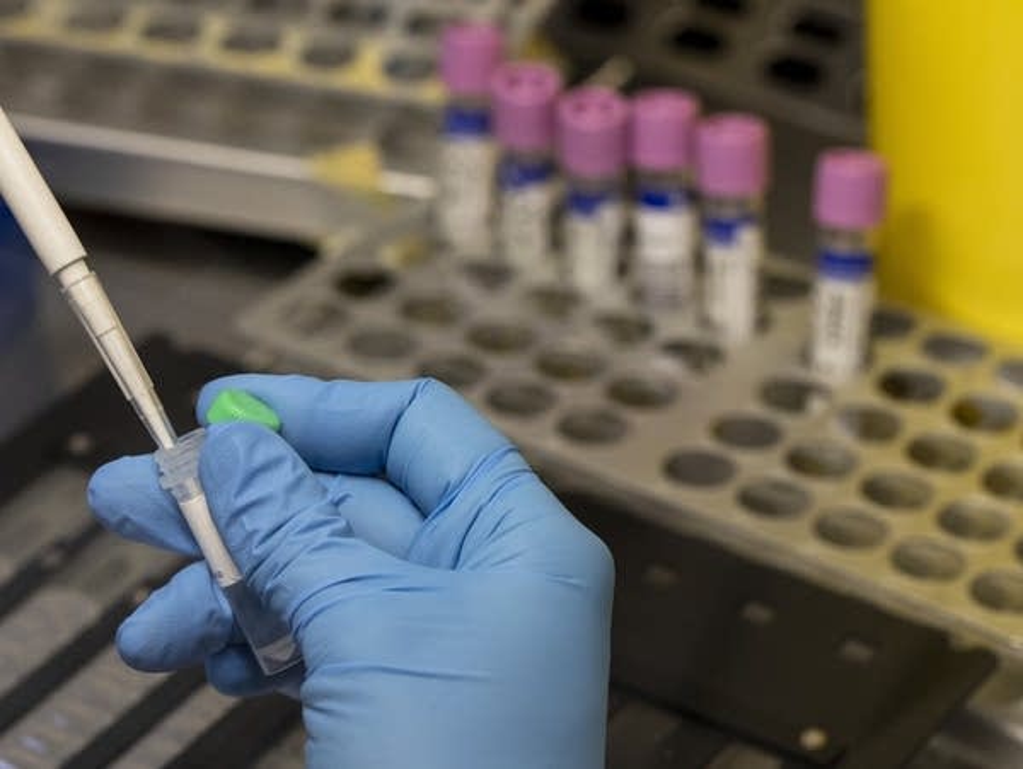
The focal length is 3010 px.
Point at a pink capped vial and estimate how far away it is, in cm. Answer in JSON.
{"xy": [844, 260], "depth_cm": 68.2}
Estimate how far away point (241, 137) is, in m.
0.769
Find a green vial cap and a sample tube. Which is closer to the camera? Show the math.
Green vial cap: pixel (242, 410), depth ≈ 55.2 cm
Sample tube: pixel (468, 135), depth ≈ 73.2 cm
Compare the depths: 55.2 < 73.2
Closer: green vial cap
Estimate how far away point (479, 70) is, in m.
0.725
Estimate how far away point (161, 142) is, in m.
0.767
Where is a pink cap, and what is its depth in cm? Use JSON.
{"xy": [592, 132], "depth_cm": 69.9}
